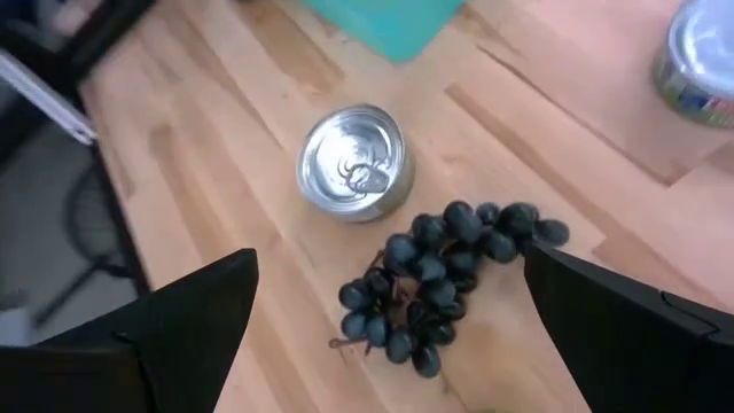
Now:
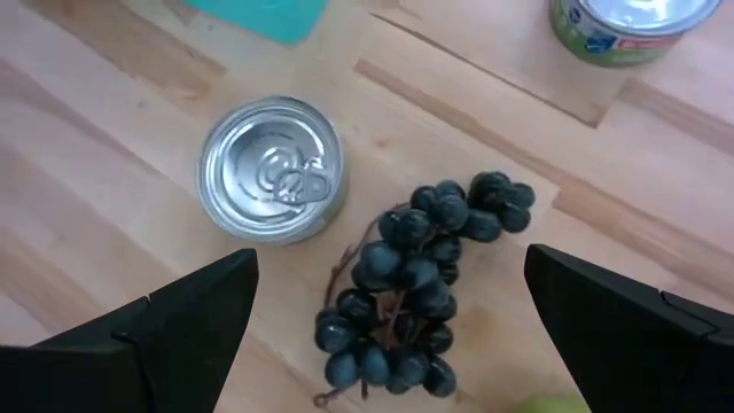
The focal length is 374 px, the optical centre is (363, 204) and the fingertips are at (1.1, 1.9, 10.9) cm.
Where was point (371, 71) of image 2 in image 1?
[458, 96]
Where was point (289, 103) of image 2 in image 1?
[376, 112]
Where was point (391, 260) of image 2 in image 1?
[409, 252]
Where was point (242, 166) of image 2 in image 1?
[331, 153]
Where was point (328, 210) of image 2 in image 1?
[381, 202]
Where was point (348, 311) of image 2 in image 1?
[371, 283]
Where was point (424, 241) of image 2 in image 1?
[444, 246]
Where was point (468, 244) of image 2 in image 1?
[497, 264]
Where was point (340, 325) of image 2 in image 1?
[359, 290]
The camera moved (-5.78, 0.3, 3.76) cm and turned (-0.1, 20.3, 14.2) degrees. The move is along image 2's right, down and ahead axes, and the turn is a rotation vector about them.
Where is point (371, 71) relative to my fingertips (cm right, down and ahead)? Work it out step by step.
In image 1: (458, 96)
Lens distortion: small
With the camera's turn undone = (458, 96) rotated by (0.1, -20.3, -14.2) degrees = (296, 93)
Shift in x = 296 - 371 = -75 px
Pixels from centre = 296 - 363 = -67 px
Depth = (focal length · move right - pixels from centre · move ahead) / shift = (374 · (-5.78) - (-67) · 3.76) / (-75) = (-2161.72 - (-251.92)) / (-75) = -1909.8 / (-75) = 25.5 cm
Right of the camera = (x - centre x) · depth / focal length = (371 - 363) · 25.5 / 374 = 0.5 cm
Down from the camera = (y - centre y) · depth / focal length = (71 - 204) · 25.5 / 374 = -9.1 cm
From the fingertips = (right, down, depth) - fingertips = (0.5, -9.1, 25.5) - (1.1, 1.9, 10.9) = (-0.6, -11.0, 14.6) cm
Between the fingers? no
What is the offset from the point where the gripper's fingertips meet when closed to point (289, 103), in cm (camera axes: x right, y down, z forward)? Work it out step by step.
In image 1: (376, 112)
Lens distortion: small
With the camera's turn undone = (376, 112) rotated by (0.1, -20.3, -14.2) degrees = (215, 122)
Shift in x = 215 - 289 = -74 px
Pixels from centre = 215 - 363 = -148 px
Depth = (focal length · move right - pixels from centre · move ahead) / shift = (374 · (-5.78) - (-148) · 3.76) / (-74) = (-2161.72 - (-556.48)) / (-74) = -1605.24 / (-74) = 21.7 cm
Right of the camera = (x - centre x) · depth / focal length = (289 - 363) · 21.7 / 374 = -4.3 cm
Down from the camera = (y - centre y) · depth / focal length = (103 - 204) · 21.7 / 374 = -5.9 cm
From the fingertips = (right, down, depth) - fingertips = (-4.3, -5.9, 21.7) - (1.1, 1.9, 10.9) = (-5.4, -7.8, 10.8) cm
Between the fingers? no
